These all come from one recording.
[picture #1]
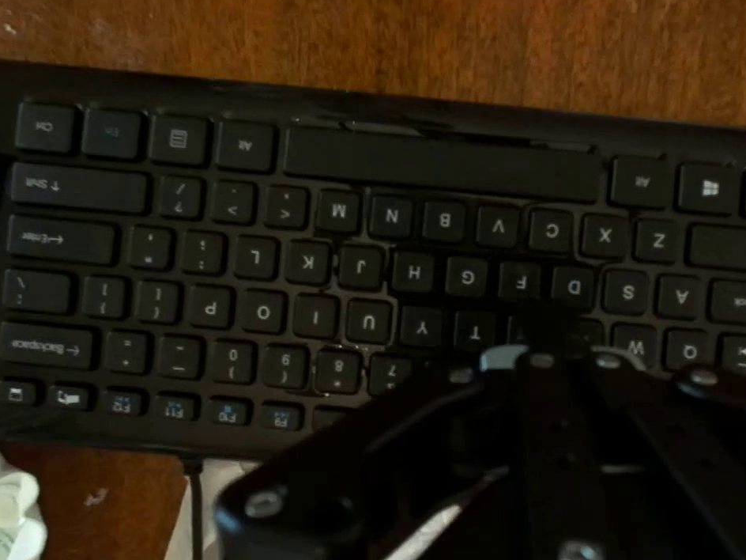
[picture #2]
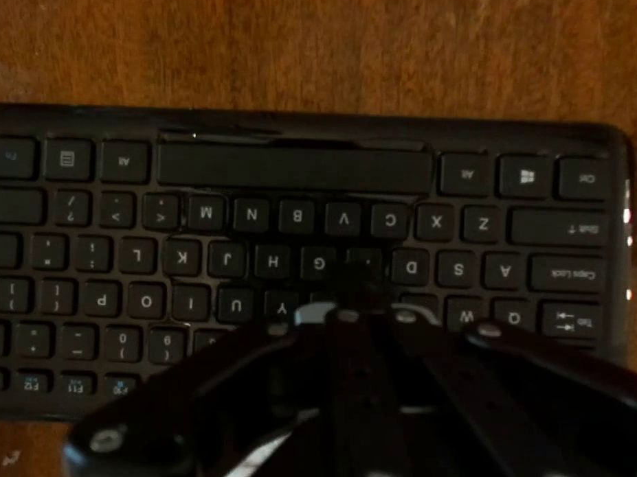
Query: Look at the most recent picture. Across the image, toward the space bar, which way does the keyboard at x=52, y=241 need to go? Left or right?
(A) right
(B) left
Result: (A)
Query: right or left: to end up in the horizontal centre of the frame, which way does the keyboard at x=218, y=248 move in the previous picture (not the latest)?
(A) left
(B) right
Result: (B)
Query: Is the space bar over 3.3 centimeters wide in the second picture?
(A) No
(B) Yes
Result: (A)
